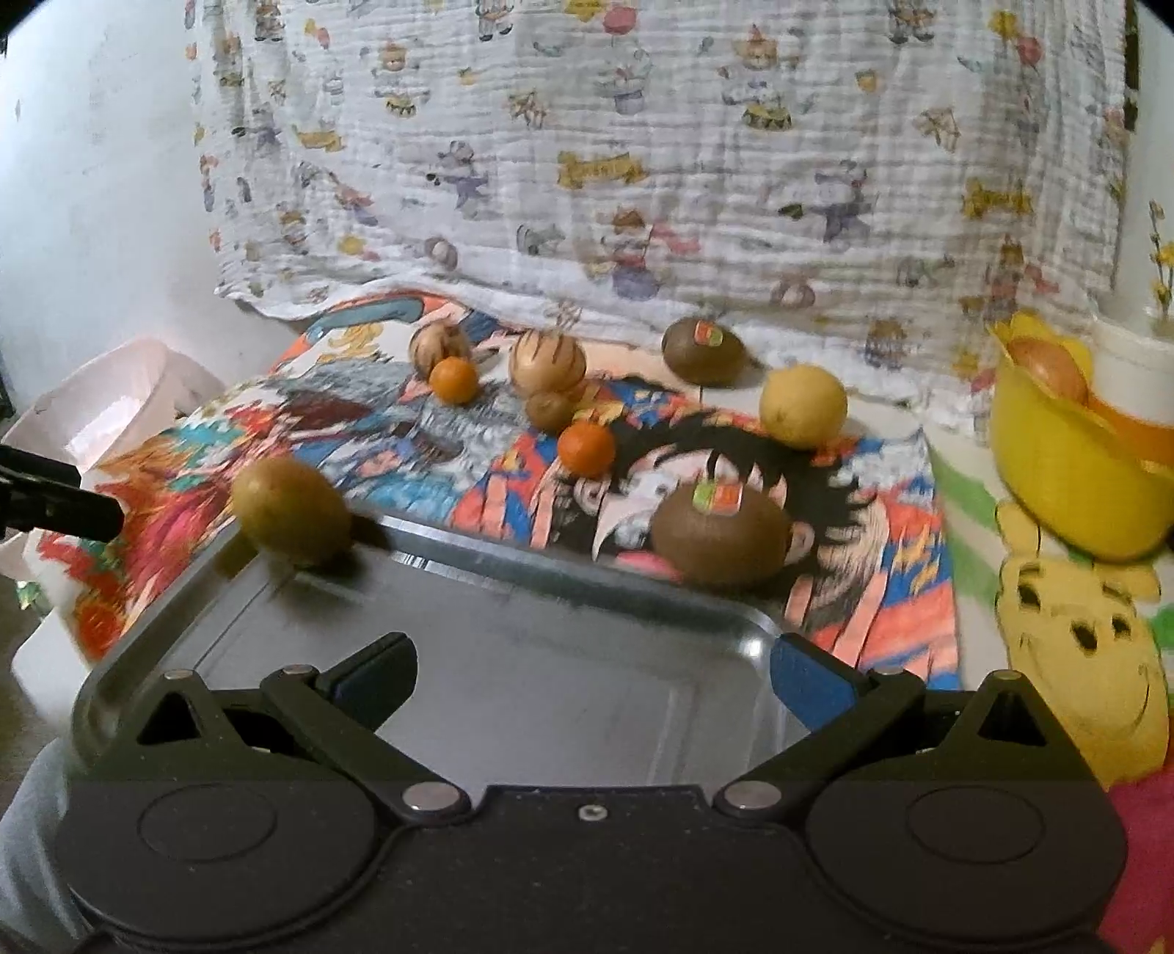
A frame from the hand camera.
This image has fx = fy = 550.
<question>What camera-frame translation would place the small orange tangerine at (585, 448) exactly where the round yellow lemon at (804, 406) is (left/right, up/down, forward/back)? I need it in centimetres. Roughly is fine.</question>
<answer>right: 13 / up: 3 / forward: 1</answer>
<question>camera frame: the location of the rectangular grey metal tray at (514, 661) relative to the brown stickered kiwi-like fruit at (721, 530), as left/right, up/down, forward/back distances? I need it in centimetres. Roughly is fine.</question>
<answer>left: 9 / down: 6 / back: 0</answer>
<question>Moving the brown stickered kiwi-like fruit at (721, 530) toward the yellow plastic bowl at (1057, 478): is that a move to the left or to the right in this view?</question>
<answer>right</answer>
